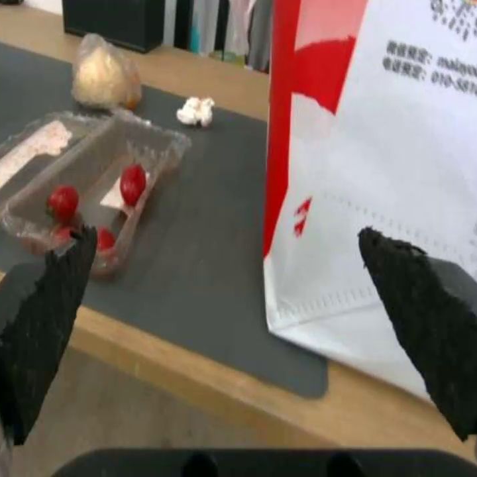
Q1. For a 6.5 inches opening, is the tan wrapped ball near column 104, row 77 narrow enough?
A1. Yes.

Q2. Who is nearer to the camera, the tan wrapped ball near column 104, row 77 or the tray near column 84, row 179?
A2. tray

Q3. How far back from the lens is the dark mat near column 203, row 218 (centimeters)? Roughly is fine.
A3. 34

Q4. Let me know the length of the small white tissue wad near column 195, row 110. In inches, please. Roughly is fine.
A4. 2

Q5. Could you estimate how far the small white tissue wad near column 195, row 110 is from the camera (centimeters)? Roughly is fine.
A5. 49

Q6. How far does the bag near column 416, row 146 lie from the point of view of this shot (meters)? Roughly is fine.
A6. 0.17

